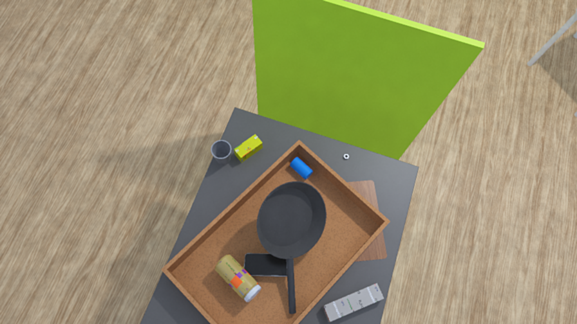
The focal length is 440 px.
### Tell me if the spot at [330, 254] is farther away than the spot at [28, 107]. Write 1 for yes and 0 for no.
0

### Depth estimate for the phone located at [264, 265], please. No need to be exact. Say it as you would aloud.
four feet

### Distance of the pan located at [291, 225] from the lens? No need to be exact. Say it as you would aloud.
four feet

### In this picture, how far from the camera is the box located at [248, 148]? No need to be exact. Say it as you would aloud.
five feet

### Quick one: depth of the spot at [345, 225]? No need to be exact. Say it as you would aloud.
five feet

### Is the cylinder located at [301, 168] less than 12 feet away from where the picture was taken? Write 1 for yes and 0 for no.
1

### Please tell me the depth of the spot at [182, 132] as seen from the camera. No need to be exact. Say it as you would aloud.
seven feet

